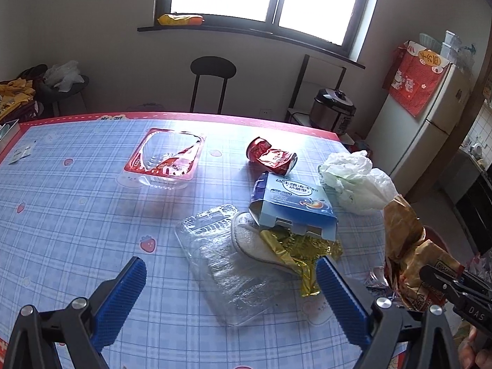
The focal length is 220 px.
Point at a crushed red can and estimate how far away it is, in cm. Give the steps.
Pixel: (277, 160)
Edges: (247, 146), (293, 167)
Size in pixels = sqrt((293 - 247)**2 + (167 - 146)**2) = 51 px
True size ~ 10.2 cm
Depth = focal length * true size / size in pixels = 220 * 10.2 / 51 = 44.0 cm
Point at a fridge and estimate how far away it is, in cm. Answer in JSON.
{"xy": [405, 143], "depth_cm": 118.5}
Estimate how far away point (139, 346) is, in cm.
21.0
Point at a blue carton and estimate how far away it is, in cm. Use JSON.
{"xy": [297, 206], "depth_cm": 29.7}
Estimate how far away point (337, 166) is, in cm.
37.1
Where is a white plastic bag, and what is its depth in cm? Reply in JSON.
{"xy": [364, 189], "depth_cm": 31.7}
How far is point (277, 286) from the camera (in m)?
0.28
